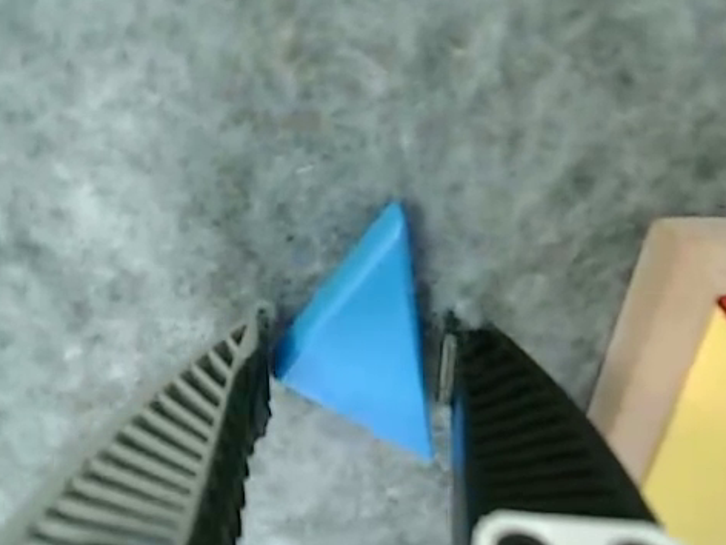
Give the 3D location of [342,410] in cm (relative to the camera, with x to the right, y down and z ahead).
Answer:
(-0.3, 2.3, 11.7)

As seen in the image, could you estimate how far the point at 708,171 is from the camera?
0.339 ft

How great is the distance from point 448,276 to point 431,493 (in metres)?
0.053

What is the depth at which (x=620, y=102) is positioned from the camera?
97 millimetres

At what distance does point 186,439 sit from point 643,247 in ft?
0.244

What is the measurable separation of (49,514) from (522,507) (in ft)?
0.183

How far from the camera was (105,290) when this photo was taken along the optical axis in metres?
0.113

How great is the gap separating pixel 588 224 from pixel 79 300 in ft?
0.272

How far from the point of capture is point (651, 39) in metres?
0.092

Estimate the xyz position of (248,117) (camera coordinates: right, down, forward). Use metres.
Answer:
(-0.016, -0.022, 0.097)

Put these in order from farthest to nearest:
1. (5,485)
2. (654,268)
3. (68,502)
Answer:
(5,485), (654,268), (68,502)

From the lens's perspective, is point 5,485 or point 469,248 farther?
point 5,485

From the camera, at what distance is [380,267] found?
103 millimetres

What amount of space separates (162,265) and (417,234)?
0.041 m

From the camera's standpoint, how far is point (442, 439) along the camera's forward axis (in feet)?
0.440

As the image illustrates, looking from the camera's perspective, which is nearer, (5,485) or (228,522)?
(228,522)

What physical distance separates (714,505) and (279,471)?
0.272ft

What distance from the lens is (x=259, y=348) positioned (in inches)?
4.44

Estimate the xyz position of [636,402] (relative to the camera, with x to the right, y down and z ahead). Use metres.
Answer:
(0.047, 0.022, 0.122)

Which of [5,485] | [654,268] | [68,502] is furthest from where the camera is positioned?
[5,485]

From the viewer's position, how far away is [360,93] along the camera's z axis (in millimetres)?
95

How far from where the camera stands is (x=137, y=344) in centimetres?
12.0
